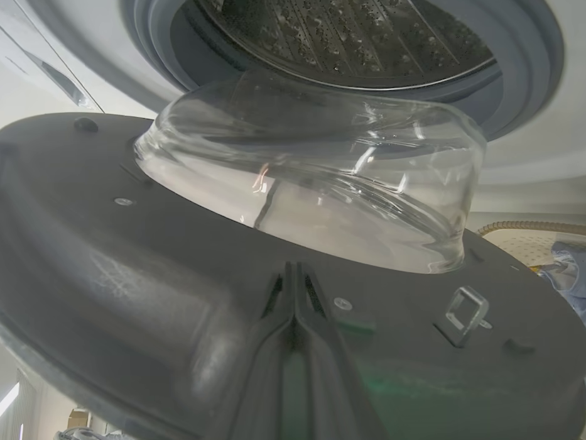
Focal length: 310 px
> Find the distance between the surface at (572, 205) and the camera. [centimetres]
The surface at (572, 205) appears at a camera distance of 40.2cm.
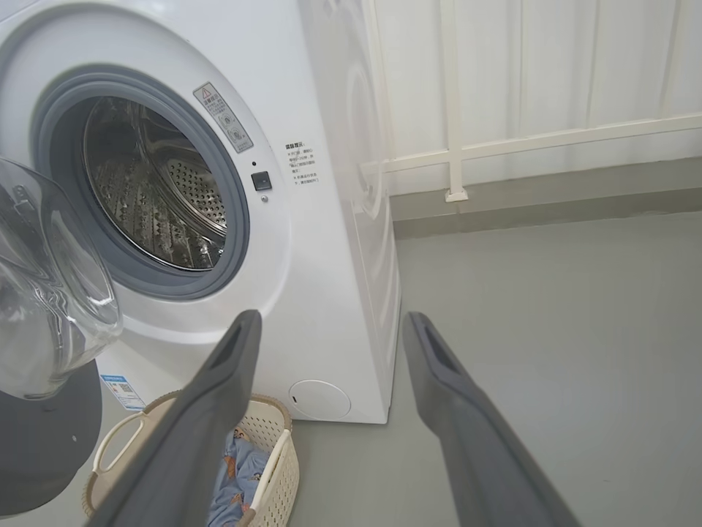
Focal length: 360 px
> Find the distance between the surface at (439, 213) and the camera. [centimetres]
The surface at (439, 213) appears at a camera distance of 124.5cm.
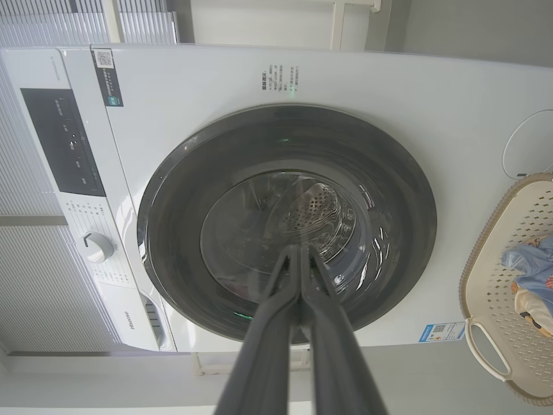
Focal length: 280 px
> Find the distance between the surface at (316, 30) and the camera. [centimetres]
The surface at (316, 30) appears at a camera distance of 115.7cm.
